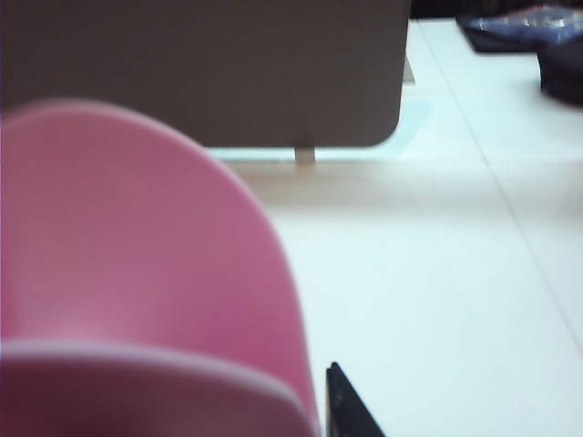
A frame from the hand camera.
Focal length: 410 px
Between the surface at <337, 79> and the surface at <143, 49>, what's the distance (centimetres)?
That's roughly 19.6 centimetres.
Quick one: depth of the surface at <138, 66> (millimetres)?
Looks like 428 millimetres.
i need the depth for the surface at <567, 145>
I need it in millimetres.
Close to 483 millimetres.
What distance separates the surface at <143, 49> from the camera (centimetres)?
41.7 centimetres.
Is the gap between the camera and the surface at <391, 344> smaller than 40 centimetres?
yes
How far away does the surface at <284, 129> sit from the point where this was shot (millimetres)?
I'd estimate 454 millimetres.
